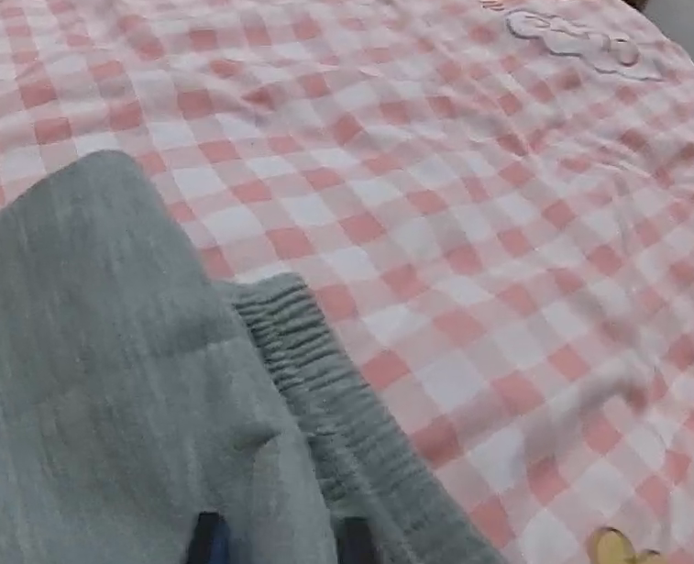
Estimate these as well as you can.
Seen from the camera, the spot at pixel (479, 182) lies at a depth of 29 cm.
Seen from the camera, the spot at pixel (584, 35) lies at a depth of 41 cm.
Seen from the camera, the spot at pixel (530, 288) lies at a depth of 24 cm.
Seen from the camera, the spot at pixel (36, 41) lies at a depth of 29 cm.
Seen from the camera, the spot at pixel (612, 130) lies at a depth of 37 cm.
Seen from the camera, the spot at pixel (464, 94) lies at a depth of 35 cm.
